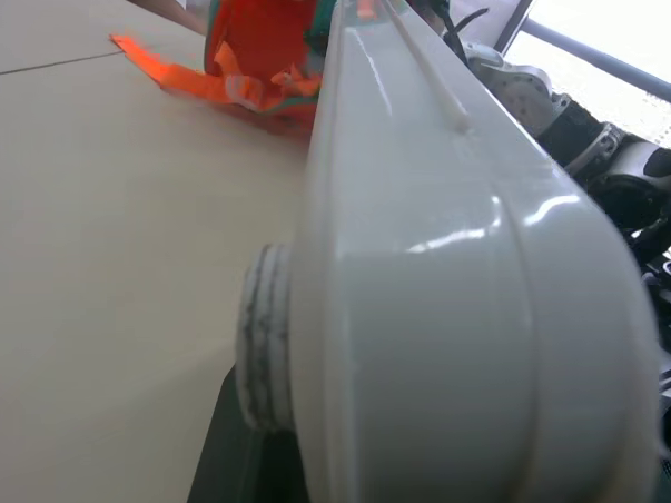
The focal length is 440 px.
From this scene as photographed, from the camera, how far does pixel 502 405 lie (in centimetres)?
5.1

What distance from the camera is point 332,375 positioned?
52 mm

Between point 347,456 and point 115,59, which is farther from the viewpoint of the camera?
point 115,59

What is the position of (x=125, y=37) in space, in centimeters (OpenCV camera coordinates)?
(-19.8, -20.2, 40.9)

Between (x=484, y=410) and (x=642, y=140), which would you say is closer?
(x=484, y=410)

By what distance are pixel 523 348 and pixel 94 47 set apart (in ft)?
1.42

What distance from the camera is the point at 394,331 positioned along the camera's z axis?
5.2 cm

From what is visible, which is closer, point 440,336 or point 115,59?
point 440,336

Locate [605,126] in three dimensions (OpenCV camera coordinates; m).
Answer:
(0.222, -0.103, 0.355)

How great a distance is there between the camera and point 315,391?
0.05m

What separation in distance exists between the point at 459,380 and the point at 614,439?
0.02 metres

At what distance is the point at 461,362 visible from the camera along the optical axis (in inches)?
2.03

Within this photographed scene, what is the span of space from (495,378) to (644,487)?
0.077ft

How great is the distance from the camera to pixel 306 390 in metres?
0.05

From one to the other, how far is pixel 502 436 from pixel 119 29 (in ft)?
1.65

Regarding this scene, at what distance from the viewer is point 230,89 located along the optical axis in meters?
0.36

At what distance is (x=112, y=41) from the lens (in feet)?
1.30

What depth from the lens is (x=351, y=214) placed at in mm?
59

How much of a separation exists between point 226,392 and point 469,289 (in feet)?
0.16

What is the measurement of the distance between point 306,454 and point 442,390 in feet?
0.06

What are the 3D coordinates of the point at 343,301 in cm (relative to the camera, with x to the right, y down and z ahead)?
(0.1, 0.6, 5.3)
